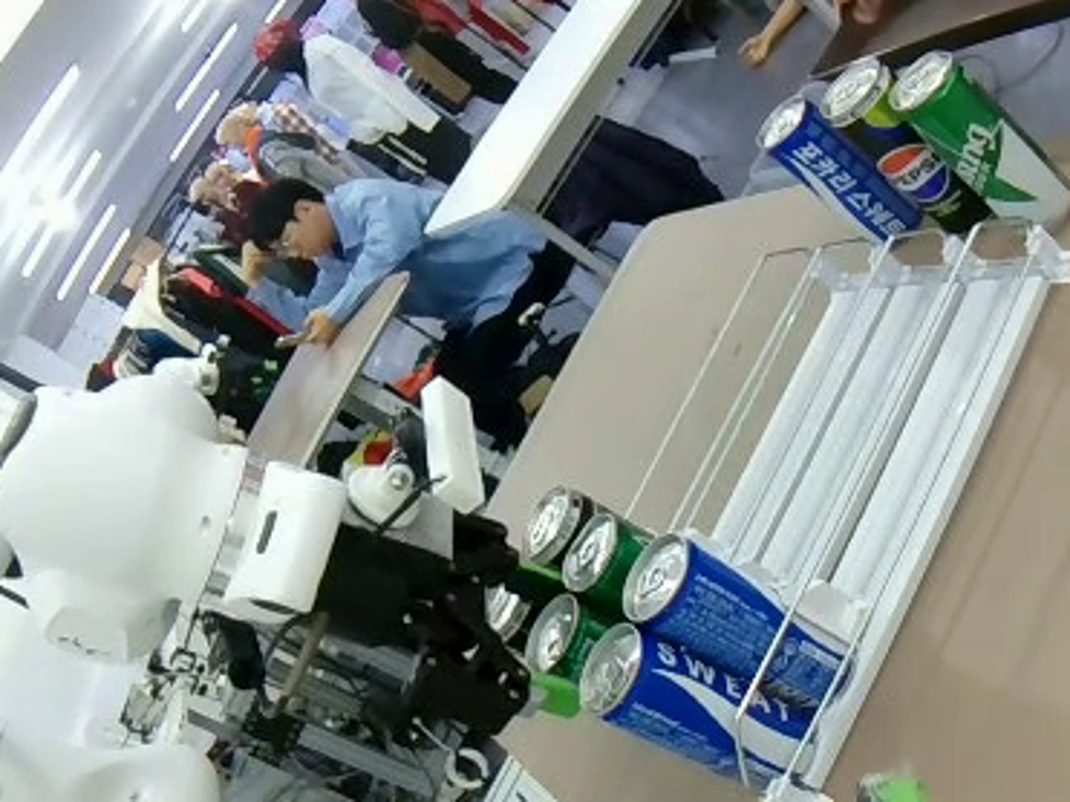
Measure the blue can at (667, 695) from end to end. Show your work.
Physical span ≈ 12.6 cm
Edge pixels: (590, 658), (792, 756)
Apparent span = √((792 - 590)² + (756 - 658)²) = 225 px
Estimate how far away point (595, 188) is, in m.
2.994
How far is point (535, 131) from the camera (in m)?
2.257
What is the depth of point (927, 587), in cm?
59.0
